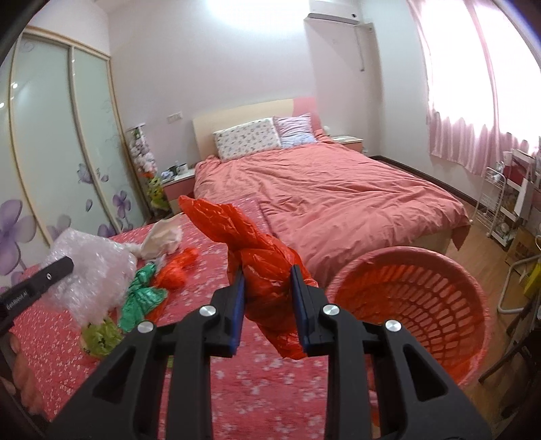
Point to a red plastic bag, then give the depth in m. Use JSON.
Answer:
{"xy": [257, 250], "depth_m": 0.114}

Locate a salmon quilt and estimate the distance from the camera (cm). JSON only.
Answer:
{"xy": [338, 192], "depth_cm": 110.4}

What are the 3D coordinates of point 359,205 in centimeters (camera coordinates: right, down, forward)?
(41.9, -7.3, 90.3)

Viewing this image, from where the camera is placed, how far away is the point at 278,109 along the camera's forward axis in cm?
218.9

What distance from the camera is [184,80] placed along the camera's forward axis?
1.828m

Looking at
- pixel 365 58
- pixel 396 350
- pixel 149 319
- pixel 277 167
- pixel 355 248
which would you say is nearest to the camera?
pixel 396 350

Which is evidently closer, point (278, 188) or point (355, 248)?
point (355, 248)

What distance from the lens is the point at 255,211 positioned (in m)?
0.503

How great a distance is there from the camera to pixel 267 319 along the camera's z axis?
105 millimetres

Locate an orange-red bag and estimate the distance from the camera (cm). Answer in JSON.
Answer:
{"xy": [176, 270], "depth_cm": 30.7}

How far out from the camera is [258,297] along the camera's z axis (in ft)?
0.338

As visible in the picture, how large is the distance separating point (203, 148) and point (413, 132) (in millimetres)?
2656

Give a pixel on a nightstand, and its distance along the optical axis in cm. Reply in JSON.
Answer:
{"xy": [177, 185], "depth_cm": 202.2}

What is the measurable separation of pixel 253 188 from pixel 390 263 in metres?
1.060

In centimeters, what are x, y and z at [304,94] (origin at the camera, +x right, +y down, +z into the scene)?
(44.2, -159.0, 224.3)

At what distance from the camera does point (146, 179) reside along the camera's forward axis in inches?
83.56

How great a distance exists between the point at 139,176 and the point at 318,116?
7.638 ft

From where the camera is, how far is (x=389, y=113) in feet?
7.723

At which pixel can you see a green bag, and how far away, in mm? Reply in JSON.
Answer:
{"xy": [142, 294], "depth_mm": 266}

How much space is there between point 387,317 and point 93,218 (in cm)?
193.0

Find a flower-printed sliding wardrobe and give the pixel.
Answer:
(57, 152)

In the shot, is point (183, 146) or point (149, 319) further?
point (183, 146)

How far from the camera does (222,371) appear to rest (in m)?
0.187
